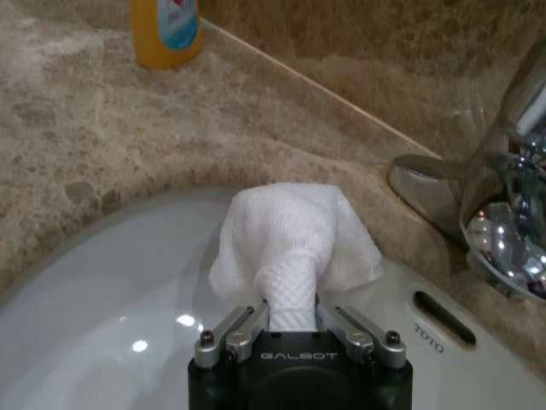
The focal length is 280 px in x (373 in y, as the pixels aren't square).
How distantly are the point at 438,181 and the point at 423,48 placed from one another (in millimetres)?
106

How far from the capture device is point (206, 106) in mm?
277

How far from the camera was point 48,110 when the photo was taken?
237 millimetres

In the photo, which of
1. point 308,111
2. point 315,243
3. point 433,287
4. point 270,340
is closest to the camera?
point 270,340

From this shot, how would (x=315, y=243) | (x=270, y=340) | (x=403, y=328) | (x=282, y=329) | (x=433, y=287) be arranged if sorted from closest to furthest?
(x=270, y=340) < (x=282, y=329) < (x=315, y=243) < (x=433, y=287) < (x=403, y=328)

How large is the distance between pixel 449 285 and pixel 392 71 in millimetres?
163

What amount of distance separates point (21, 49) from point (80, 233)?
0.212 m

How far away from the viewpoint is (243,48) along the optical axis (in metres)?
0.374

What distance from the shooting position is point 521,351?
0.600ft

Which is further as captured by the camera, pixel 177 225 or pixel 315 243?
pixel 177 225

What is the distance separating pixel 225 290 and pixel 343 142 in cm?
15.5

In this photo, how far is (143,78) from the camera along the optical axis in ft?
0.959

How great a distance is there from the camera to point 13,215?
172 mm

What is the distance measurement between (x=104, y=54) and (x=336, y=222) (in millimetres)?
297

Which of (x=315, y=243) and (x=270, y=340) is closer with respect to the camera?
(x=270, y=340)

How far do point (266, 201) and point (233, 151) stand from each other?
0.216 ft

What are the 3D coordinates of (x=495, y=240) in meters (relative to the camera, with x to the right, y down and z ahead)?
(0.117, 0.012, 0.146)

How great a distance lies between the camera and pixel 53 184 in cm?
19.1

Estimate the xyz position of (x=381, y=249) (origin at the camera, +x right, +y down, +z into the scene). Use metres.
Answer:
(0.083, 0.023, 0.217)

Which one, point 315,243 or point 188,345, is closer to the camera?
point 315,243

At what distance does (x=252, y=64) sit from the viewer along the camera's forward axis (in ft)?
1.136

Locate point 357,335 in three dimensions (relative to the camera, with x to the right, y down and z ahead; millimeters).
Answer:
(38, 44, 128)

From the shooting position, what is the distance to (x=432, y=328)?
22.4cm
